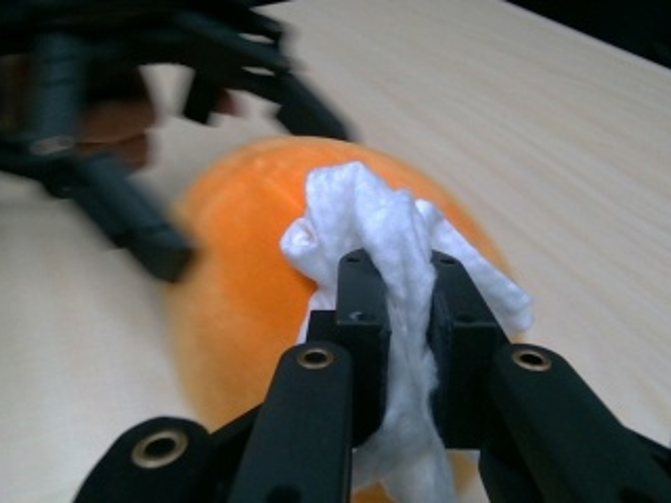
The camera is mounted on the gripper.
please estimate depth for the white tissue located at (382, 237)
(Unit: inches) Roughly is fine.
about 4 inches
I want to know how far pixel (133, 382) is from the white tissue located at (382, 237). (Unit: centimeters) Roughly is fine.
about 16 centimeters
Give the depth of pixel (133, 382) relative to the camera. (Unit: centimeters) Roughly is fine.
about 21 centimeters
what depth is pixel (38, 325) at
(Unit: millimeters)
about 228 millimeters
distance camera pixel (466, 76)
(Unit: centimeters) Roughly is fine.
about 42 centimeters
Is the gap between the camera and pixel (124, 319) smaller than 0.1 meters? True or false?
false
